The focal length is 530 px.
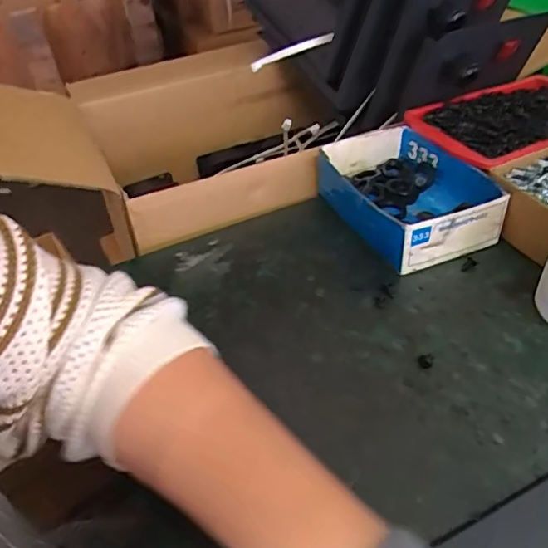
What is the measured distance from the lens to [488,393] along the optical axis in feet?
1.175

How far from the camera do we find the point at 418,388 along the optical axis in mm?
361

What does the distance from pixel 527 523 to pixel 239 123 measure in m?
0.652

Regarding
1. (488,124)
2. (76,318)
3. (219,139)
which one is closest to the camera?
(76,318)

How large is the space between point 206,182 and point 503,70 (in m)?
0.364

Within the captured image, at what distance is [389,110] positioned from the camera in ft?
2.519

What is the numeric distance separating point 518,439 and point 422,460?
6.1 centimetres

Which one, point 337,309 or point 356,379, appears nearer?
point 356,379

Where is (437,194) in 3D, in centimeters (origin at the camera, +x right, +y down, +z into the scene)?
(16.1, -7.8, 52.2)

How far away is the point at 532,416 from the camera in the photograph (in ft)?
1.117

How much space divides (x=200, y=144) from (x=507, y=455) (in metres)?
0.637

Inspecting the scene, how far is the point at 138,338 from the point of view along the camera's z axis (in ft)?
0.905

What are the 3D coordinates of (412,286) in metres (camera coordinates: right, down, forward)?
(0.114, 0.011, 0.439)

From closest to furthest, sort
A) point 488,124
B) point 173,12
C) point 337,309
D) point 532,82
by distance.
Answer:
point 337,309
point 488,124
point 532,82
point 173,12

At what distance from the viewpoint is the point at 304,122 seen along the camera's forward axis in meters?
0.766

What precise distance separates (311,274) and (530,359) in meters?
0.185

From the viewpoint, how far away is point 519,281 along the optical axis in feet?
1.419

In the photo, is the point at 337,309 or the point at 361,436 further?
the point at 337,309

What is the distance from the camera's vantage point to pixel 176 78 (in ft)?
2.763

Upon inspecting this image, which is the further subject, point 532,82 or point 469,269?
point 532,82

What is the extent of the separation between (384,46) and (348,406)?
0.476 m

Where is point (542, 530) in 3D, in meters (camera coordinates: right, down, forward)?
(0.143, 0.136, 0.282)

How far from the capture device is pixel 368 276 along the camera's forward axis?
455 millimetres
